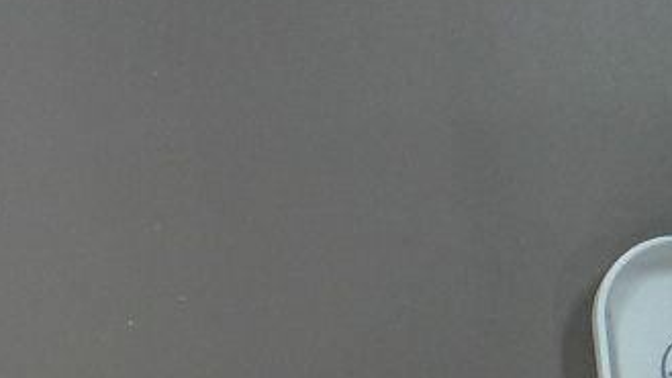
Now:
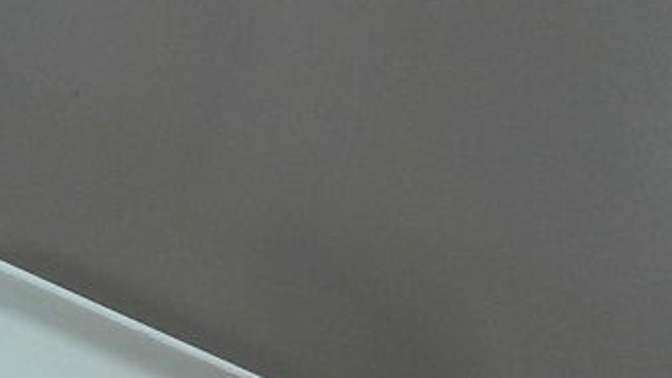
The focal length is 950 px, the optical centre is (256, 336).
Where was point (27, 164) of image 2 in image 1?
[627, 167]
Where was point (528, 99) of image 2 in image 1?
out of view
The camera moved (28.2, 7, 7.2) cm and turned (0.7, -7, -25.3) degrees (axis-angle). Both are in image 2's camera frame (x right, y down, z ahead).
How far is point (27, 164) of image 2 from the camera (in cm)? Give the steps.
Same point in image 1: (627, 167)
Lens distortion: small
Without the rotation = (627, 167) rotated by (-0.7, 7, 25.3) degrees = (802, 380)
Disparity in x = 802 − 27 = 775 px
Pixels from centre = 802 − 256 = 546 px
Depth = (focal length × move right − pixels from centre × move ahead) / disparity = (950 × 28.2 − 546 × 7.2) / 775 = (26790 − 3931.2) / 775 = 22858.8 / 775 = 29.5 cm
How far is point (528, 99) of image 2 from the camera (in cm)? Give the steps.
Same point in image 1: out of view, so can't triangulate
Depth by eye ≈ 30.1 cm
